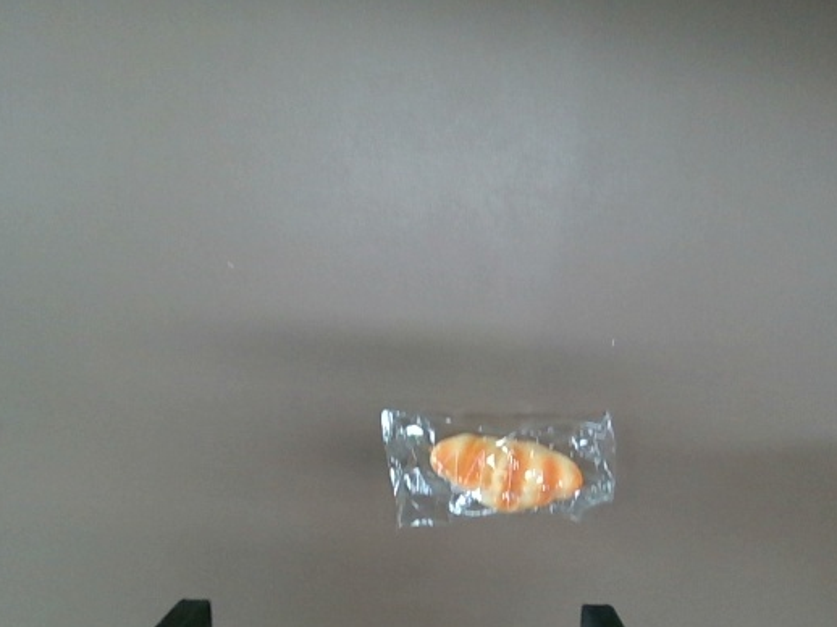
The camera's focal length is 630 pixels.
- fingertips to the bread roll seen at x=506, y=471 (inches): 14.7
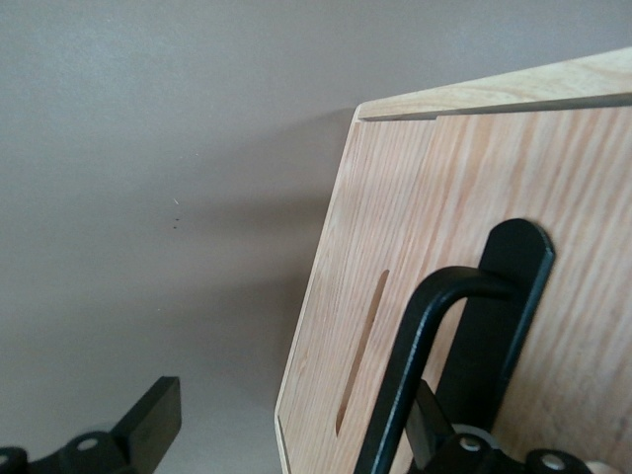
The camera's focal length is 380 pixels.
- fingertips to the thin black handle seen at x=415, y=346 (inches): 2.5
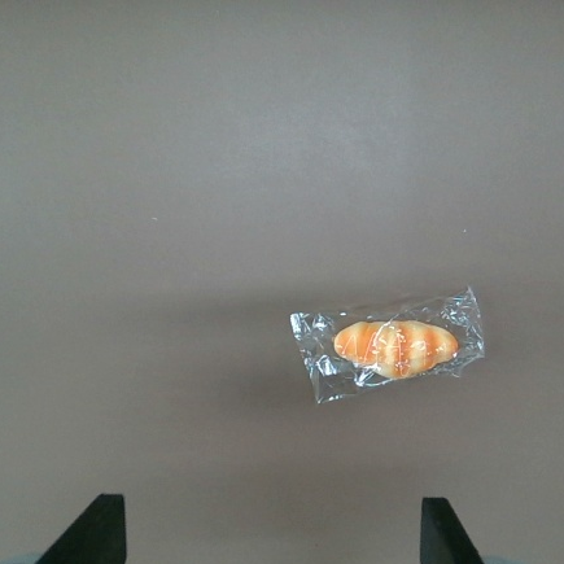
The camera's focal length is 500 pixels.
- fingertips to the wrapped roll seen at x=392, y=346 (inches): 15.0
